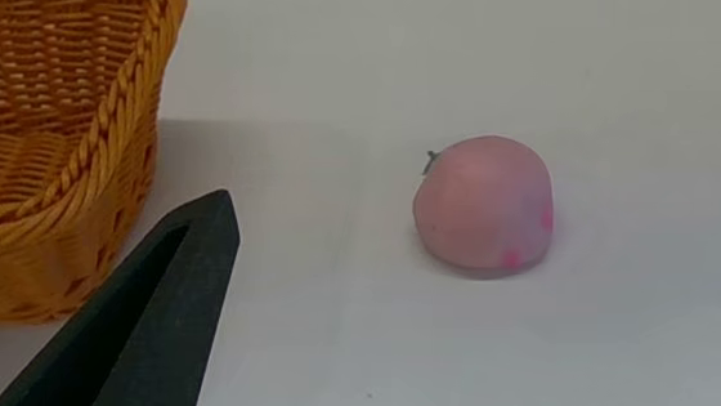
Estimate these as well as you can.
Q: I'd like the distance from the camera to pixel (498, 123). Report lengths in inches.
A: Somewhere near 17.6 in.
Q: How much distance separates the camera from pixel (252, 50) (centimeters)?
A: I'd estimate 52.7 cm.
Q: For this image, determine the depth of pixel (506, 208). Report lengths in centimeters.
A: Pixel (506, 208) sits about 33.9 cm away.
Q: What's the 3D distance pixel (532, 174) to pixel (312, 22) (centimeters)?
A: They're about 24.8 cm apart.
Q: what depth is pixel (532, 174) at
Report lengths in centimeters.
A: Roughly 34.6 cm.
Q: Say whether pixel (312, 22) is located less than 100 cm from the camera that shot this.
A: Yes
